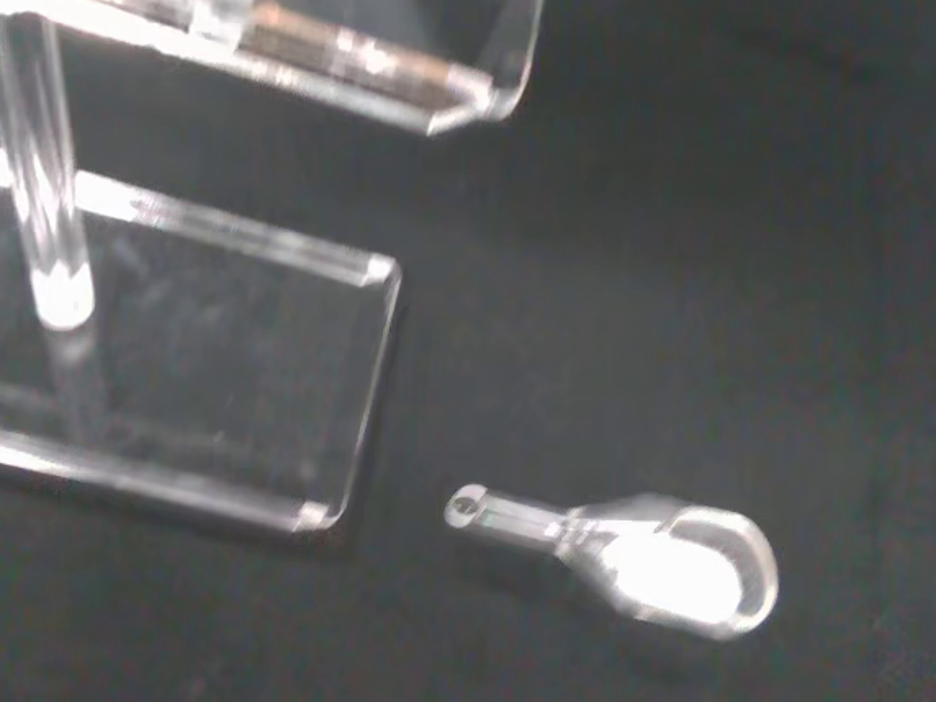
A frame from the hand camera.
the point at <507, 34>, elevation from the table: 188mm
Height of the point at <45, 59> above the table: 121mm
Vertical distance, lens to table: 302mm
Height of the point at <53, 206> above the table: 66mm
